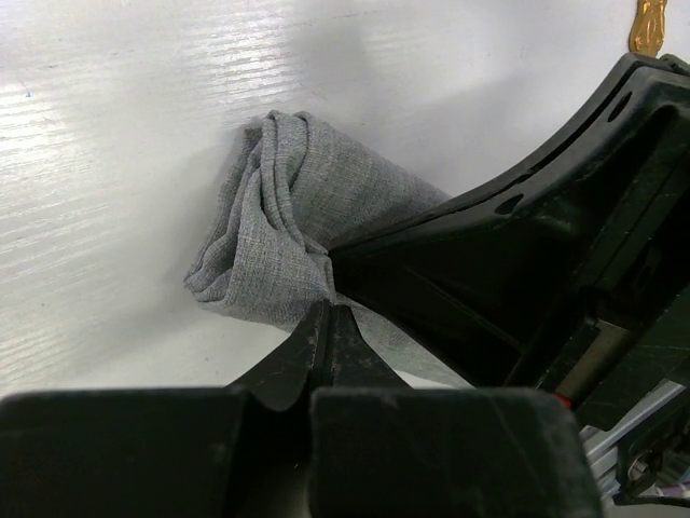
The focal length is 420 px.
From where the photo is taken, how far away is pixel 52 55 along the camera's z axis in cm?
12.9

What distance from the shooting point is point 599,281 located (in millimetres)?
104

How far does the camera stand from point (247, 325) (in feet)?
0.605

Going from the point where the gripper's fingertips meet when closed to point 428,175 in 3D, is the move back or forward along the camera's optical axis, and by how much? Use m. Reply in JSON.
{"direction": "forward", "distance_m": 0.056}

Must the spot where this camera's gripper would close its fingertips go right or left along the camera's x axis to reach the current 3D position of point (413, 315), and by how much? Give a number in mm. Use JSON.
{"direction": "right", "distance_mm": 29}

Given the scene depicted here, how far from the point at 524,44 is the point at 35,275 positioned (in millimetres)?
236

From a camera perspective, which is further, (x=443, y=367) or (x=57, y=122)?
(x=443, y=367)

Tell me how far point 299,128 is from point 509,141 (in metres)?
0.125

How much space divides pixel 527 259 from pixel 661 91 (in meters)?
0.049

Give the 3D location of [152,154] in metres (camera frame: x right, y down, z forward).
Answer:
(-0.070, -0.039, 0.149)

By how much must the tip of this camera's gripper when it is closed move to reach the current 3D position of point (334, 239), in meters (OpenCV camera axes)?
(0.000, -0.027, 0.023)

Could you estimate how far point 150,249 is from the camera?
157mm

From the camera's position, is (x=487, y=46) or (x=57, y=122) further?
(x=487, y=46)

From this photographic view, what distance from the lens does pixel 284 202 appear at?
14.7 centimetres

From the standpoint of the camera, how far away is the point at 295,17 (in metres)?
0.158

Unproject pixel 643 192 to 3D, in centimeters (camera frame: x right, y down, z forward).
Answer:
(6.4, -1.6, 9.1)

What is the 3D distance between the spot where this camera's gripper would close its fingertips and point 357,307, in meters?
0.028

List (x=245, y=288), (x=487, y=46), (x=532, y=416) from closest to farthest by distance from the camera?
(x=532, y=416) → (x=245, y=288) → (x=487, y=46)

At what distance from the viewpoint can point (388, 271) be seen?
0.149 metres

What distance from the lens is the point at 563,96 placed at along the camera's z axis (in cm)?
23.1

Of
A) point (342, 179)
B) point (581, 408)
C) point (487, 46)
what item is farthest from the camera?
point (487, 46)

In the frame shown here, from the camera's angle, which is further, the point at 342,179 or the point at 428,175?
the point at 428,175

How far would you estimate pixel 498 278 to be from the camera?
12.5cm

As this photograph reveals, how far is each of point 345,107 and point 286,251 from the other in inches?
2.88

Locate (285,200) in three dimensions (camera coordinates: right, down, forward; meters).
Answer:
(-0.022, -0.023, 0.147)

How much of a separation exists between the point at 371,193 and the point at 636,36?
0.659 ft

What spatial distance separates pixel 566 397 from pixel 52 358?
173 mm
